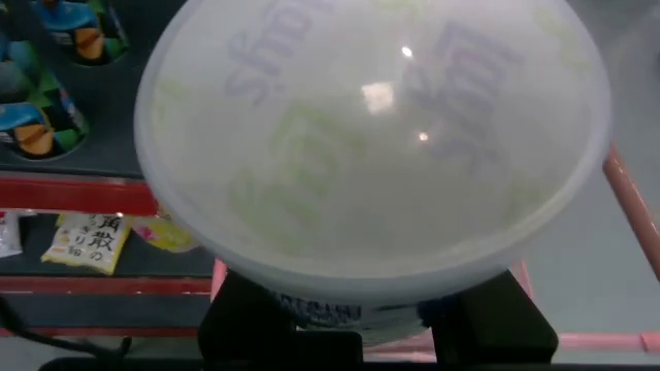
pixel 91,237 depth value = 0.650 metres.
line length pixel 91,237 to pixel 100,70 = 0.422 metres.
less depth (pixel 22,136 vs pixel 80,228) = Pixel 22,136.
depth at pixel 89,241 = 0.647 metres.
measured depth of pixel 111,306 = 0.975 metres.
camera depth of pixel 44,140 = 0.284 metres.
